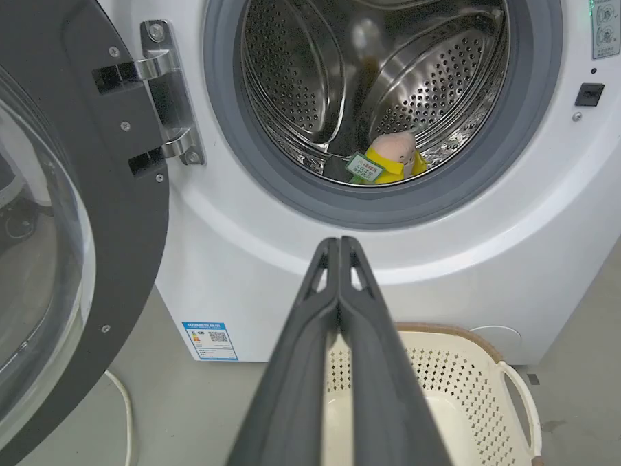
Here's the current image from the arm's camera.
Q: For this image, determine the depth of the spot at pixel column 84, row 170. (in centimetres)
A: Close to 28 centimeters.
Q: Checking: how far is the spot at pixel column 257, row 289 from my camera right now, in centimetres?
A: 48 centimeters from the camera.
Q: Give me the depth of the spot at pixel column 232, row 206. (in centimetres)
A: Depth: 43 centimeters.
